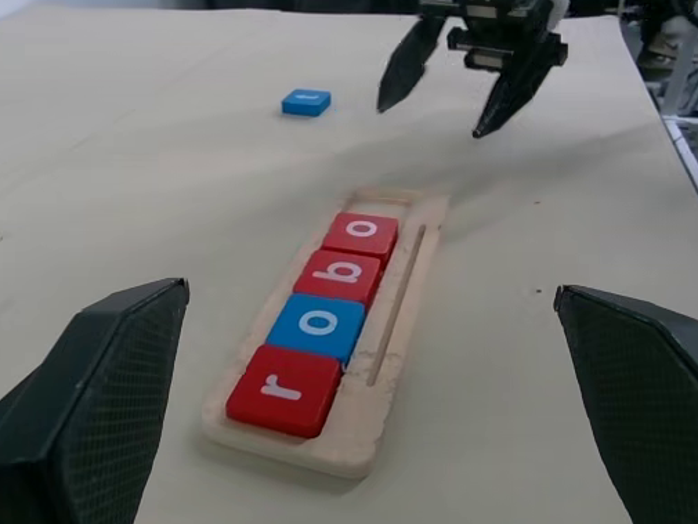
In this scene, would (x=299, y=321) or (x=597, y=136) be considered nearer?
(x=299, y=321)

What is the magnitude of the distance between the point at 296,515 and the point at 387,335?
0.078m

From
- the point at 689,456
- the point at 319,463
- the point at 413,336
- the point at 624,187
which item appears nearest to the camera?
the point at 689,456

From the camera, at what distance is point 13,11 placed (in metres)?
0.737

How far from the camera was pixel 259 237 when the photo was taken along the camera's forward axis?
0.932ft

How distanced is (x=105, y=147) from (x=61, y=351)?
1.164 ft

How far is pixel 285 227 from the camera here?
0.956 ft

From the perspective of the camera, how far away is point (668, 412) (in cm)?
7.1

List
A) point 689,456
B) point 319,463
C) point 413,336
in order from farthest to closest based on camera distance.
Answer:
point 413,336 > point 319,463 > point 689,456

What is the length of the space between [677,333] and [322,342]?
0.141 meters

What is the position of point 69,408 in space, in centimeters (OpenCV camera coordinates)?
(-3.1, 1.7, 6.0)

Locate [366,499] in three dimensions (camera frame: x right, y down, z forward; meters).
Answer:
(0.005, 0.072, 0.163)

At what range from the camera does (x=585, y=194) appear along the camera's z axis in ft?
1.045

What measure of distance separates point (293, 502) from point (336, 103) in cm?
34.4

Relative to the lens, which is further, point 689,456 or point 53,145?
point 53,145

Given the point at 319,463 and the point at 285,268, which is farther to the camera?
the point at 285,268

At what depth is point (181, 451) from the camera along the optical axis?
0.178 m

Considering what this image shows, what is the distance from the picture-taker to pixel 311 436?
0.173 m

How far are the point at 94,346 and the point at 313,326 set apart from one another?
0.465ft

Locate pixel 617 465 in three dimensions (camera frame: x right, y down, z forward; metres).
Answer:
(0.041, 0.031, 0.083)

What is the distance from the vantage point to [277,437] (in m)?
0.177

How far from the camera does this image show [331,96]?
430 mm

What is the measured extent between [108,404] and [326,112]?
1.256ft
